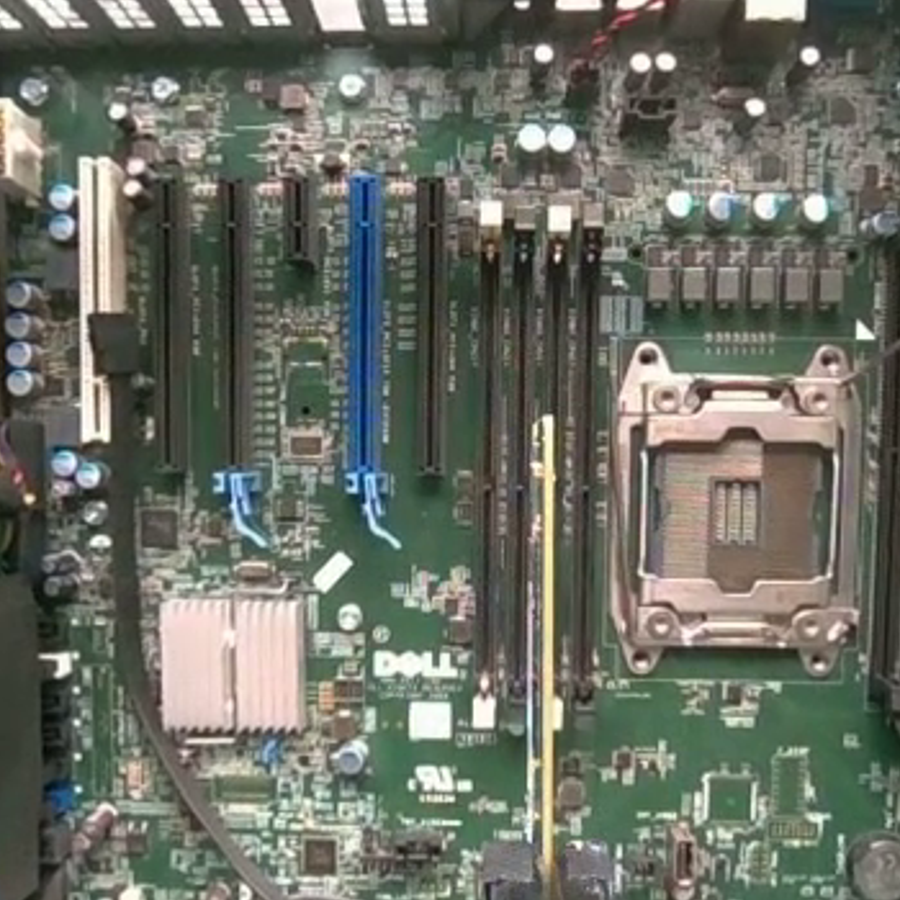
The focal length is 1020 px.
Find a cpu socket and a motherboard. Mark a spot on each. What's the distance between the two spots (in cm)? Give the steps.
Cpu socket: pixel (734, 466), depth: about 31.4 cm
Motherboard: pixel (574, 507), depth: about 31.7 cm
Gap across the image: about 5.1 cm
Depth gap = 31.7 - 31.4 = 0.3 cm
Distance = sqrt(gap across the image^2 + depth gap^2) = sqrt(5.1^2 + 0.3^2) = 5.1 cm
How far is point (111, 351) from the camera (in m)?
0.300
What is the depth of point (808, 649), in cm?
31.7
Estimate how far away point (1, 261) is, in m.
0.313
